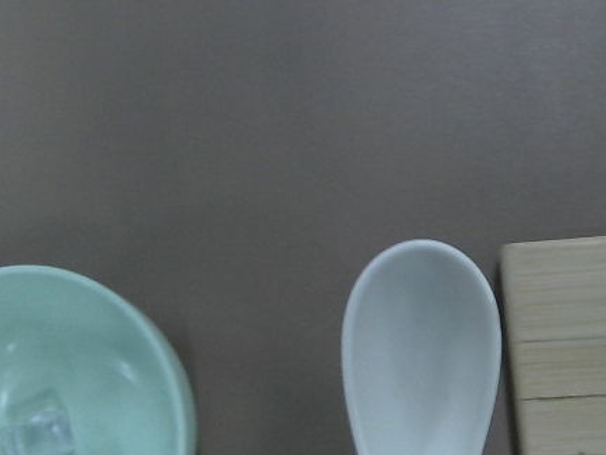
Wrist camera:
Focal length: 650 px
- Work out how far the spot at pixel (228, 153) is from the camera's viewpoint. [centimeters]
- Approximately 31.3cm.
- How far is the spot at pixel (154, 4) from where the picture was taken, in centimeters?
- Approximately 33.4cm.
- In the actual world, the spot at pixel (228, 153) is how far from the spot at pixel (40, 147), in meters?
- Approximately 0.095m.
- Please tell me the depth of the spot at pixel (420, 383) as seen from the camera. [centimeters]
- Approximately 16.3cm.
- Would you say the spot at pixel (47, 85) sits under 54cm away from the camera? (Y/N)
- Y.
